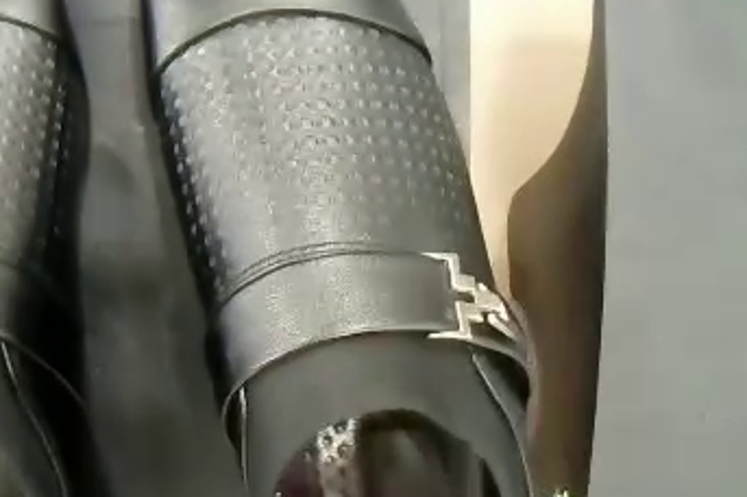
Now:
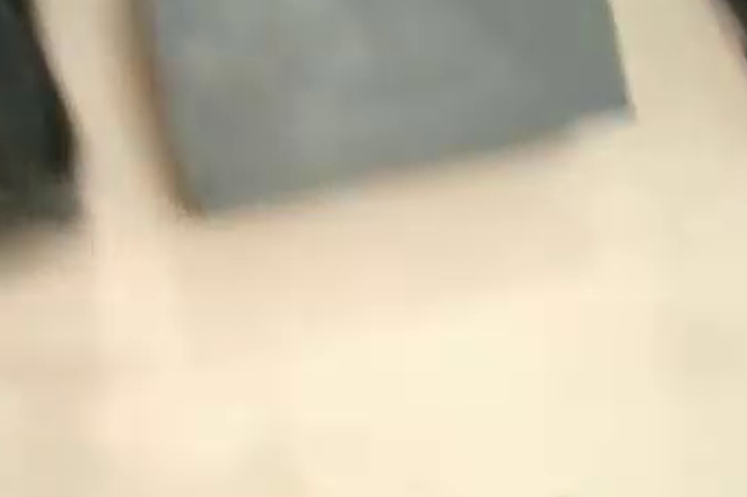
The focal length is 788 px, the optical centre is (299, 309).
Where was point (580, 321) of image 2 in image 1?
out of view
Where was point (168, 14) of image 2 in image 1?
[614, 411]
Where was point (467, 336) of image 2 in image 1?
out of view
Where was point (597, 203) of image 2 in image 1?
out of view
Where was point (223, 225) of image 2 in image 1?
out of view
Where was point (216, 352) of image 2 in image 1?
out of view
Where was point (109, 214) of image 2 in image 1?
out of view
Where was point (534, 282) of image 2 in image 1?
out of view
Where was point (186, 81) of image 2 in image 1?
[610, 486]
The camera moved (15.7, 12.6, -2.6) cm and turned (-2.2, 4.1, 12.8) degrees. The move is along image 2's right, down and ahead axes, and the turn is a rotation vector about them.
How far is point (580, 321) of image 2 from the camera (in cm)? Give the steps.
Same point in image 1: out of view, so can't triangulate
Estimated depth ≈ 39.6 cm
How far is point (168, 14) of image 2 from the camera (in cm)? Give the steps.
Same point in image 1: (614, 411)
Lens distortion: too large to triangulate
Estimated depth ≈ 31.2 cm
